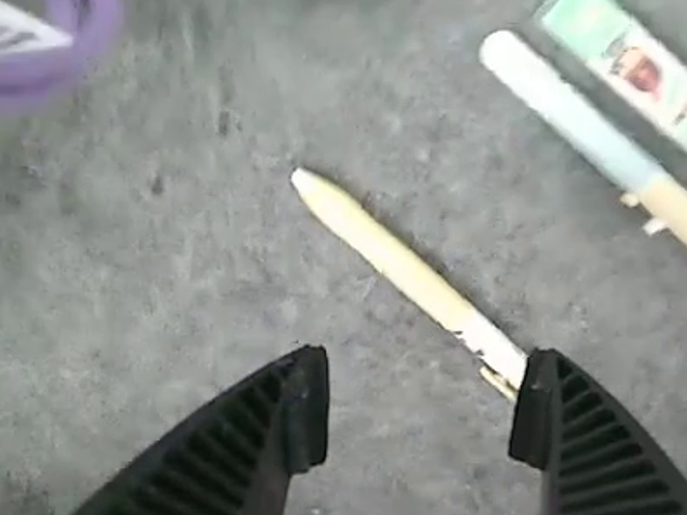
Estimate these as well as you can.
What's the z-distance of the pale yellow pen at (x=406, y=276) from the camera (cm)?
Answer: About 23.6cm.
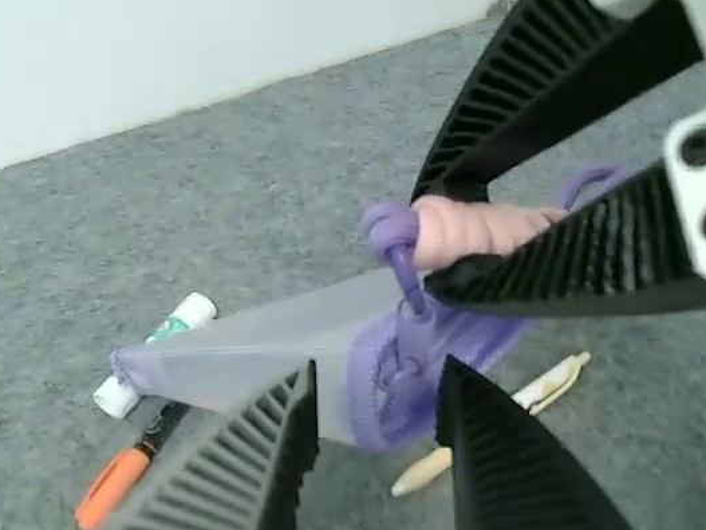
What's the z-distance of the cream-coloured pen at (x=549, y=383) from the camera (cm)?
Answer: About 33.1cm.
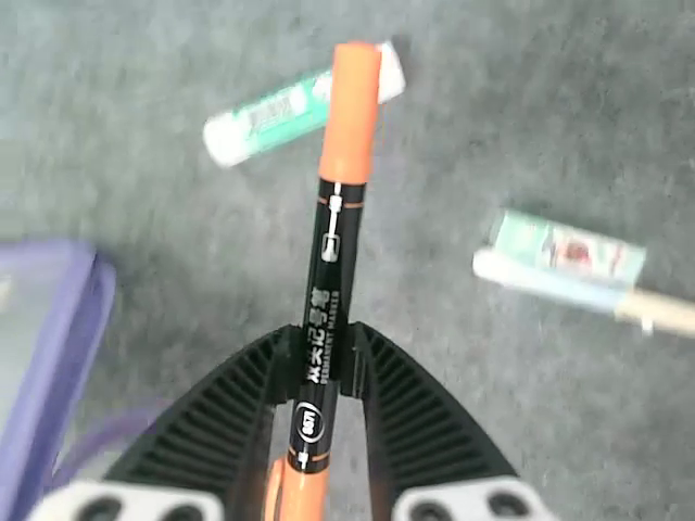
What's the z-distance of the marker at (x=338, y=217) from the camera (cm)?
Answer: About 12.1cm.
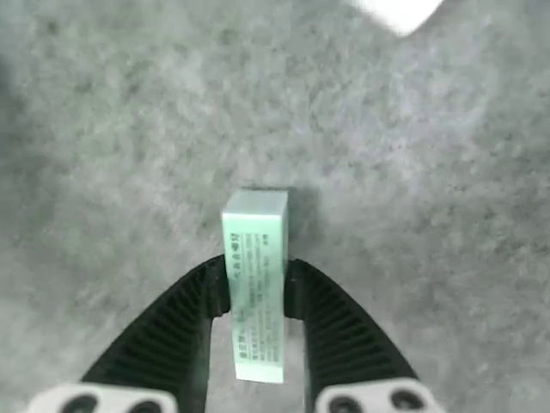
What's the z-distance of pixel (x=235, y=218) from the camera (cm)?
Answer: About 9.9cm.
